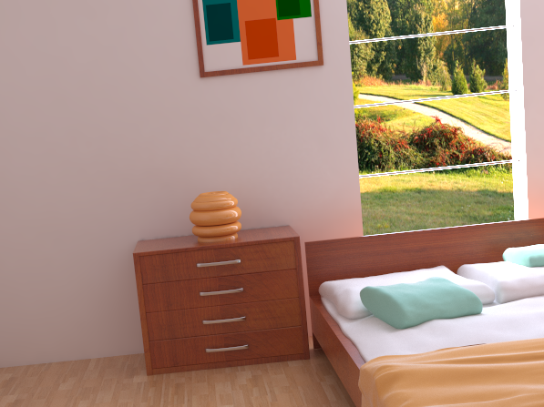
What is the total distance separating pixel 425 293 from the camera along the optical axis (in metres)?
3.40

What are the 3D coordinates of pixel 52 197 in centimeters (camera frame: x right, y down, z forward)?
(-116, -4, 420)

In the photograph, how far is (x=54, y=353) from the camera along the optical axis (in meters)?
4.29

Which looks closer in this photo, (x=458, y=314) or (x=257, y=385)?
(x=458, y=314)

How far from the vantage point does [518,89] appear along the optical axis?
14.6ft

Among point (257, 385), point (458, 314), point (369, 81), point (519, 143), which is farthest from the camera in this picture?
point (369, 81)

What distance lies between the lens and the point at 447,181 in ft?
21.5

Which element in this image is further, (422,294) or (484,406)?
(422,294)

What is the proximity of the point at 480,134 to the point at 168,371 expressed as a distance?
3604 millimetres

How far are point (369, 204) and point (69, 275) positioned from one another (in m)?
2.95

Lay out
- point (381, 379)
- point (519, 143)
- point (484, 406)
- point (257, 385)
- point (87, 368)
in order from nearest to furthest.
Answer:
point (484, 406), point (381, 379), point (257, 385), point (87, 368), point (519, 143)

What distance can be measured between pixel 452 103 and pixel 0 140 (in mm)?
3682

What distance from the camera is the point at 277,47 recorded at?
4240mm

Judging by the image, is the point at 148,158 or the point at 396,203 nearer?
the point at 148,158

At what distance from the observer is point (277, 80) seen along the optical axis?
4261mm

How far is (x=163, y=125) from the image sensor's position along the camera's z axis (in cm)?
422

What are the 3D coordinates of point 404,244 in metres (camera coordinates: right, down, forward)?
(0.67, 0.21, 4.16)

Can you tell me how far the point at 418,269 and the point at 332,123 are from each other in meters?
0.88

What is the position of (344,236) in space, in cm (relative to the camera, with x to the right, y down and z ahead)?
(39, 18, 438)

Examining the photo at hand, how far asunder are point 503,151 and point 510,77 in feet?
6.71

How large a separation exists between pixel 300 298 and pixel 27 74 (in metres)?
1.81

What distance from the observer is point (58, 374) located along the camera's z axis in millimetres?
4063

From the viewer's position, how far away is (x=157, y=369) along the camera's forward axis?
394 centimetres
